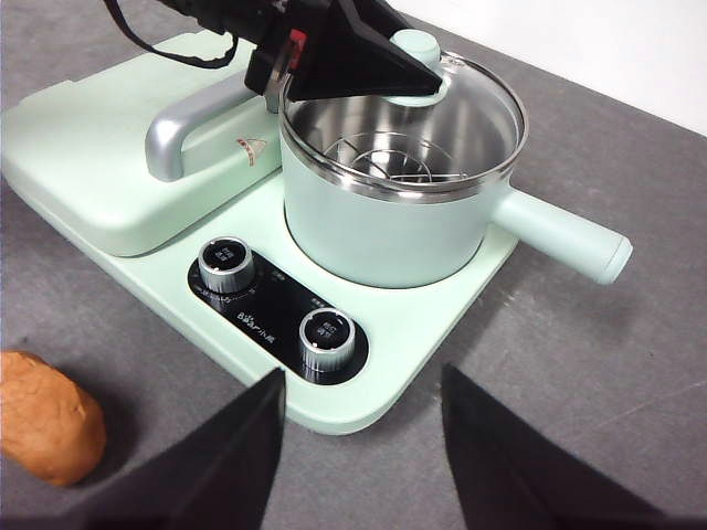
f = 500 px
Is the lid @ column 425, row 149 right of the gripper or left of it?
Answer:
Right
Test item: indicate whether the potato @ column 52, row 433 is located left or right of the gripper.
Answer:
Left
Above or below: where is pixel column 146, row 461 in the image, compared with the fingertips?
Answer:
Below
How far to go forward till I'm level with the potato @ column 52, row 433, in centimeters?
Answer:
11.3 centimeters
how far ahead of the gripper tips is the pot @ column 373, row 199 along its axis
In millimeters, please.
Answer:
167 millimeters
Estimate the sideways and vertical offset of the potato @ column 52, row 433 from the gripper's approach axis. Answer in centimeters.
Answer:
Left by 16.7 centimeters; down by 11.0 centimeters
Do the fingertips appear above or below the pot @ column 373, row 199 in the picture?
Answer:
Below
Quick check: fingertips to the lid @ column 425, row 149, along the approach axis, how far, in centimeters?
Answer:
27.1 centimeters
